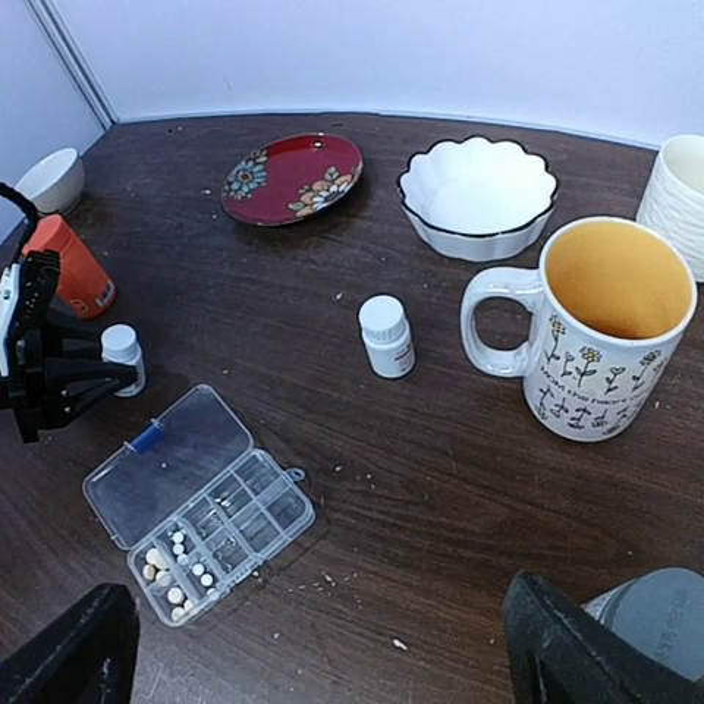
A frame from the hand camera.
Looking from the camera, on which side of the grey-capped bottle @ [665, 619] would you find the cells @ [261, 506], right or left?
Answer:
left
If the arm drove the camera straight at either of the pills @ [169, 574] or the grey-capped bottle @ [665, 619] at the same speed, which would leave less time to stop before impact?
Answer:
the grey-capped bottle
If the pills @ [169, 574] were removed, would the number of items to the right of the gripper, from the camera's view, go down?
Answer:
no
If the pills @ [169, 574] shifted slightly left in the frame, would the horizontal distance between the pills @ [169, 574] and the grey-capped bottle @ [665, 619] shrink?
Answer:
no
If a flash went off at the camera, which object would its light reach last, the cells @ [261, 506] or the grey-capped bottle @ [665, 619]?
Answer:
the cells
